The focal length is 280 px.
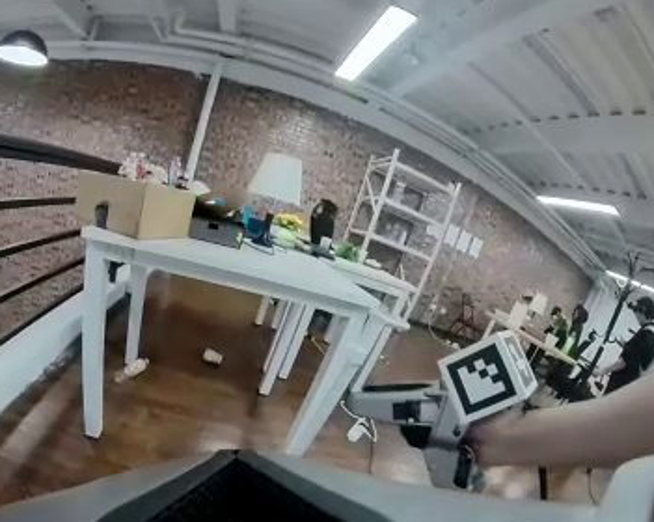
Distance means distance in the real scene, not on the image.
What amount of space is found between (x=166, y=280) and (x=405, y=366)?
8.061 feet

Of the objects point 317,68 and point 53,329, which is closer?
point 53,329

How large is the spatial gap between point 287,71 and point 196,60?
110.8 cm

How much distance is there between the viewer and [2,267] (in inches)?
92.89

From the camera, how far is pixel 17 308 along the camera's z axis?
2.446 m

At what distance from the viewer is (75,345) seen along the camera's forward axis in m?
1.029

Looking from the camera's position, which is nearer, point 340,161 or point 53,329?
point 53,329

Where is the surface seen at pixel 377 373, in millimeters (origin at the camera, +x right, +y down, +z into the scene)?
(438, 882, 2230)

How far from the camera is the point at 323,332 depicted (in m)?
2.612

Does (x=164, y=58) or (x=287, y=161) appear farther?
(x=164, y=58)

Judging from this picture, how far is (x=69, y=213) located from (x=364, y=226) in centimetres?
396.9

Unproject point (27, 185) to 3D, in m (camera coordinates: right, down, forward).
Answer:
(-3.797, -1.277, 2.402)

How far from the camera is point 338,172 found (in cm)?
381.1

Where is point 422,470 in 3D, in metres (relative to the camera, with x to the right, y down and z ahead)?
(0.562, 1.024, 1.257)

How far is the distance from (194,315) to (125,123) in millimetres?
2744

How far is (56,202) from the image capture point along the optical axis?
0.882 metres

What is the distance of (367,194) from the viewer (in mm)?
3929

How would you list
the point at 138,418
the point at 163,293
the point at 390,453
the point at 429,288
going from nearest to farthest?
the point at 138,418 < the point at 390,453 < the point at 163,293 < the point at 429,288

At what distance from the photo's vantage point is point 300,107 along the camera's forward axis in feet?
11.498

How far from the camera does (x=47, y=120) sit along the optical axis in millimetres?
2401

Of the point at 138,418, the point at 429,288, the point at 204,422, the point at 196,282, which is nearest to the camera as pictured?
the point at 138,418

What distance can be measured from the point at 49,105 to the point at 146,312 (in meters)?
3.406

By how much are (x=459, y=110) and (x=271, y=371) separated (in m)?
4.042
